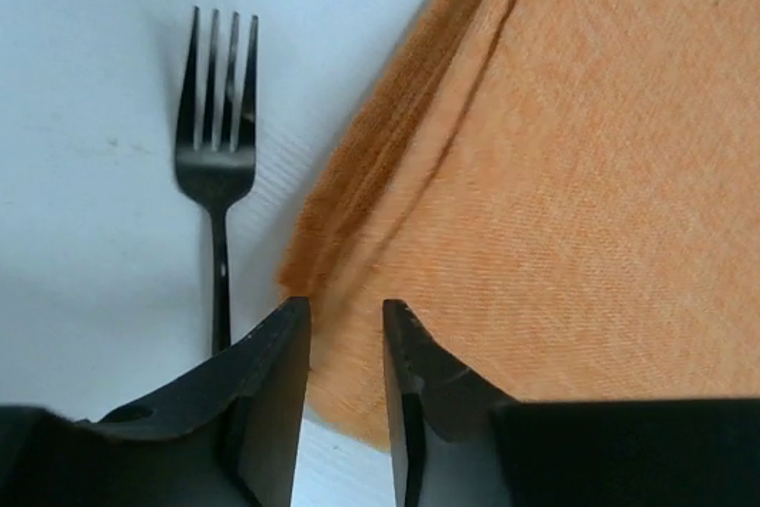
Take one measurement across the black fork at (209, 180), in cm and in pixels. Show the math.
Physical span ≈ 2.4 cm
Opposite edges: (177, 180), (252, 181)
Apparent span = √((252 − 177)² + (181 − 180)²) = 75 px
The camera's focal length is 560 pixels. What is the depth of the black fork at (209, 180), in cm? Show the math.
Distance = focal length × physical span ÷ apparent span = 560 × 2.4 ÷ 75 = 17.9 cm
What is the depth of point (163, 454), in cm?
4.7
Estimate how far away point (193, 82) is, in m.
0.18
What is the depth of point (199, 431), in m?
0.06
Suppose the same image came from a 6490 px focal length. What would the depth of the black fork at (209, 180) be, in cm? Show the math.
Distance = focal length × physical span ÷ apparent span = 6490 × 2.4 ÷ 75 = 207.7 cm
